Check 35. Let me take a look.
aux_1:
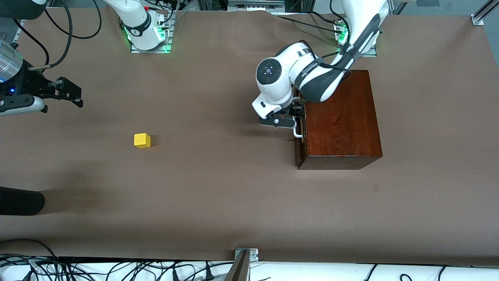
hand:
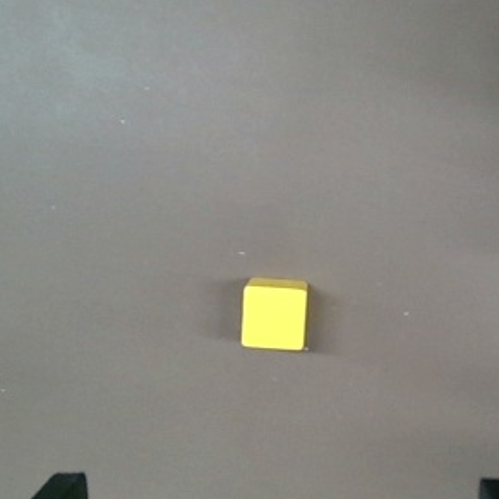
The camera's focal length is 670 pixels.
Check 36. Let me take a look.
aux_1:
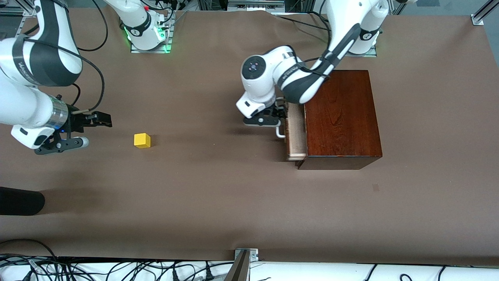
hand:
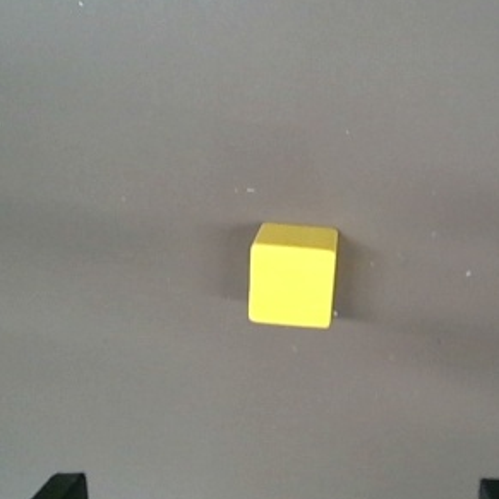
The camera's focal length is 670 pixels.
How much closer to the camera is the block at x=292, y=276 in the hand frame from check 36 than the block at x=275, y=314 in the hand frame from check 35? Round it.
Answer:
5 in.
